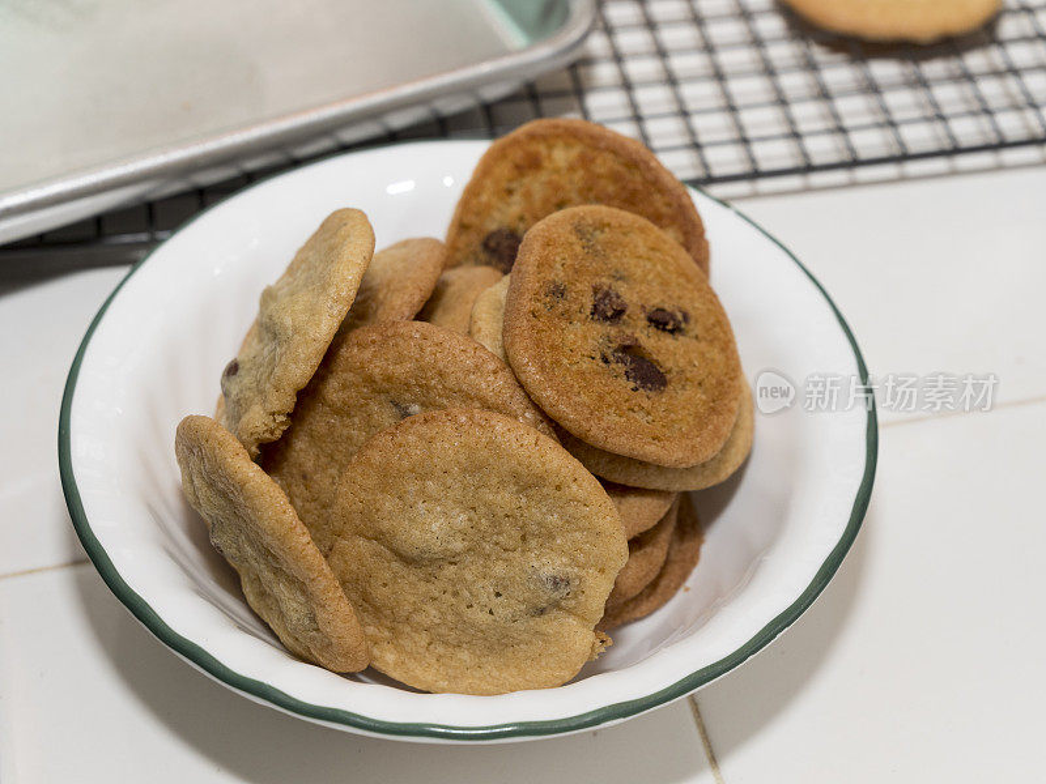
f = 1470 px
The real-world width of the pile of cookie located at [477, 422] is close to 14.3 centimetres.
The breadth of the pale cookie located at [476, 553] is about 7.2 centimetres.
